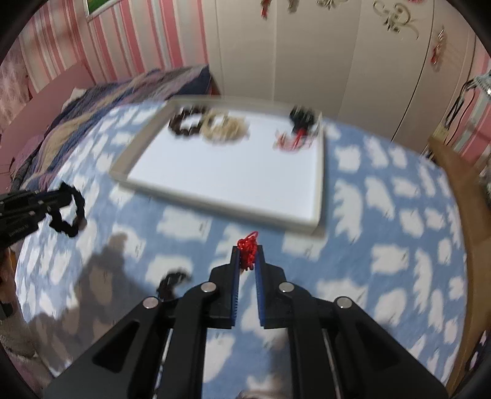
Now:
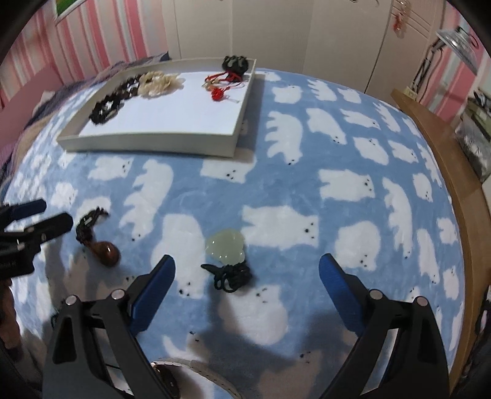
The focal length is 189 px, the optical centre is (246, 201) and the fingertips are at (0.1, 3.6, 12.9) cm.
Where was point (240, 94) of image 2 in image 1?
[309, 159]
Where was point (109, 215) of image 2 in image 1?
[192, 279]
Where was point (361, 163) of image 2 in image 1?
[403, 237]
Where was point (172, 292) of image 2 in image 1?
[258, 346]
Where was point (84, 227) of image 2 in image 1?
[167, 288]
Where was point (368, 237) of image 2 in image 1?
[398, 301]
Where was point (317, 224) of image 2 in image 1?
[366, 293]
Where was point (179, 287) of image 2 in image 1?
[264, 343]
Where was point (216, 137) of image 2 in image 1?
[302, 221]
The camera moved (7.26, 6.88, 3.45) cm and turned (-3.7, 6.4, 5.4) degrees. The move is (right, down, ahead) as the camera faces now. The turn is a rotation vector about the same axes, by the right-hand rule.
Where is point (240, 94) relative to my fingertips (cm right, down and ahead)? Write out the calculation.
In image 1: (309, 159)
Lens distortion: too large to triangulate
Depth by eye ≈ 27.1 cm
Right of the camera ≈ -1.0 cm
Down from the camera ≈ -17.2 cm
From the fingertips = (right, down, depth) - fingertips = (-1.0, -17.2, 27.1) - (0.1, 3.6, 12.9) = (-1.1, -20.8, 14.2) cm
Between the fingers? no
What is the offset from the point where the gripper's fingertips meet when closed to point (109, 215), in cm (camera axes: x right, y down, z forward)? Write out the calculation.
In image 1: (192, 279)
Lens distortion: too large to triangulate
Depth by eye ≈ 16.9 cm
Right of the camera ≈ -15.1 cm
Down from the camera ≈ 1.6 cm
From the fingertips = (right, down, depth) - fingertips = (-15.1, 1.6, 16.9) - (0.1, 3.6, 12.9) = (-15.2, -2.0, 4.0) cm
Between the fingers? no
